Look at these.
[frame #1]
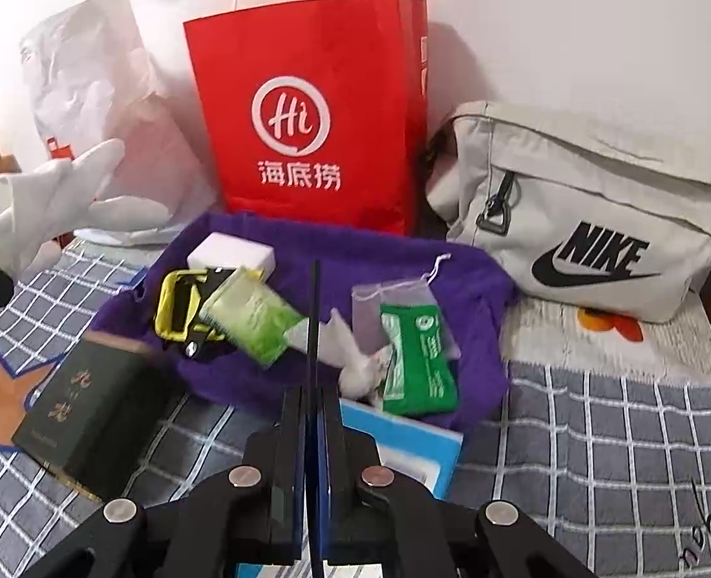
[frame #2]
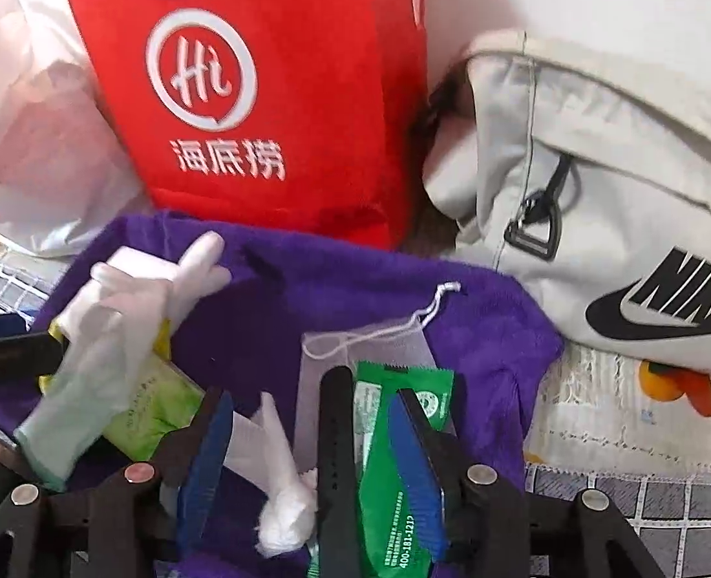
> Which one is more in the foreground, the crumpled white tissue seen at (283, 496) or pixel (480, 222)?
The crumpled white tissue seen at (283, 496)
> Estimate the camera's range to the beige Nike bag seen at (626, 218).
About 17.8 centimetres
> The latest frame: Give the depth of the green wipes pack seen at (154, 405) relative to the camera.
About 18.4 centimetres
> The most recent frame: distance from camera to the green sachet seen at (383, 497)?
About 17.0 centimetres
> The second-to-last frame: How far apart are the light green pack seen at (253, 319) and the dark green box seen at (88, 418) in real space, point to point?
About 15.2 centimetres
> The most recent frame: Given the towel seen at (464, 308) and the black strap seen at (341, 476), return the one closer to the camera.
The black strap
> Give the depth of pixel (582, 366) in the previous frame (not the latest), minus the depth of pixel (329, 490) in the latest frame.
14.6 centimetres
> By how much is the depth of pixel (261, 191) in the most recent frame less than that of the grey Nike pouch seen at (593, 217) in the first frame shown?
5.2 centimetres
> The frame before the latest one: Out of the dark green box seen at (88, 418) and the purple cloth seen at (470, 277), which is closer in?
The dark green box
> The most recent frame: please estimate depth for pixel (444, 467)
About 8.0 centimetres
